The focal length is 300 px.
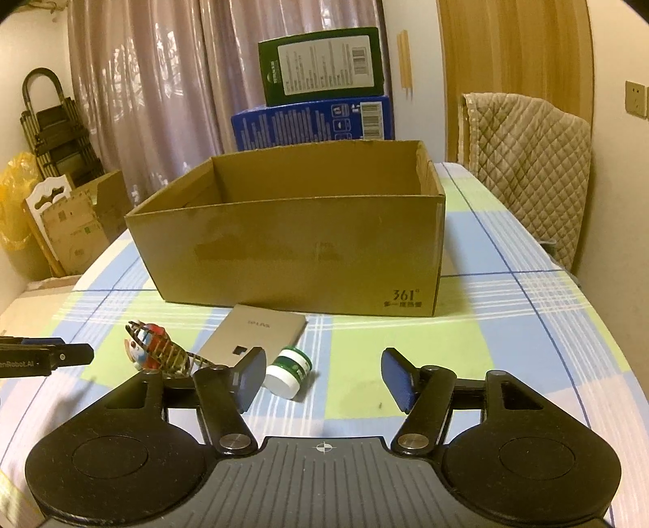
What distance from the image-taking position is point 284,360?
9.27 inches

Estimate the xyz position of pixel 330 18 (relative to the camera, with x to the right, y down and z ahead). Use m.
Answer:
(0.031, -1.211, 1.016)

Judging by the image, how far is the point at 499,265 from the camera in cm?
34.3

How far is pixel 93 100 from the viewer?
4.072 feet

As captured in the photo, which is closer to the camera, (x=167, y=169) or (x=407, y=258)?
(x=407, y=258)

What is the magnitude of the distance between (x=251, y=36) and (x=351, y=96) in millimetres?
1184

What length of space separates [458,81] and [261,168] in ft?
1.713

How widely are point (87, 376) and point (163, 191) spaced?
0.255 meters

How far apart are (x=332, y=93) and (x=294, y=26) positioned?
3.660ft

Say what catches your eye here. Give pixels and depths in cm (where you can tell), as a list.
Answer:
- blue box [312, 124]: 47.2 cm
- green band [292, 368]
- green box [321, 65]: 40.8 cm
- quilted cloth [527, 163]: 59.0 cm

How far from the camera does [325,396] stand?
0.775 ft

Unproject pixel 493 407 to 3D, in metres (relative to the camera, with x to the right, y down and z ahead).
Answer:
(0.043, 0.032, 0.064)

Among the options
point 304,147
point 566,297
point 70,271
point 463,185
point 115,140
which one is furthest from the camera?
point 115,140

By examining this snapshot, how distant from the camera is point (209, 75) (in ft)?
3.936

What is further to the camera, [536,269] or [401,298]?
[536,269]

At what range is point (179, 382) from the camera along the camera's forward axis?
0.083 metres

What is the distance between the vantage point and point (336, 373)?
25.5 cm

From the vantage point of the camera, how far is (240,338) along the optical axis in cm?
28.9
